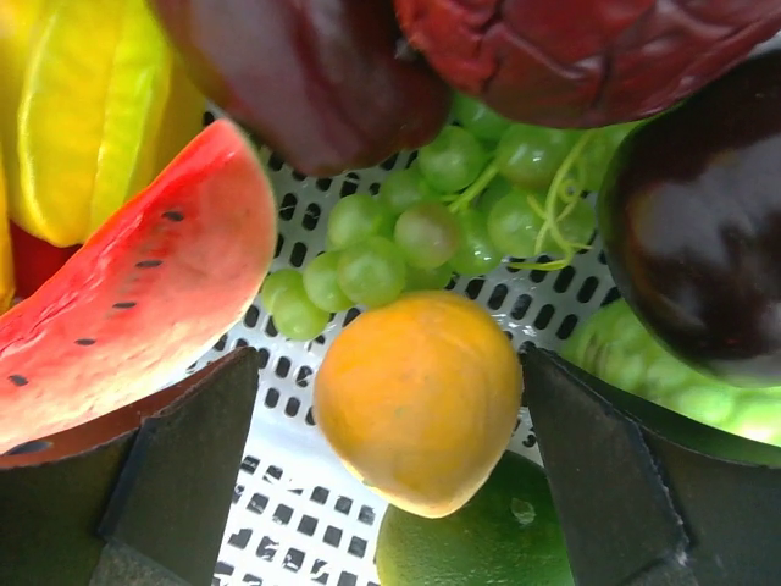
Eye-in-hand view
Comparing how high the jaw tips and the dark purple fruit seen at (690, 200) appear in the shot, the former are lower.
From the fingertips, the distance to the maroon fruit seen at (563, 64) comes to 9.9 centimeters.
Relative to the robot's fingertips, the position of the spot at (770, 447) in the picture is lower.
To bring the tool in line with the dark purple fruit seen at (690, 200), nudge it right.
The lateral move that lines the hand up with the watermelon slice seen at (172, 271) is 6.3 centimeters left.
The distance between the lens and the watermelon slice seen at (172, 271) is 13.8 centimeters.
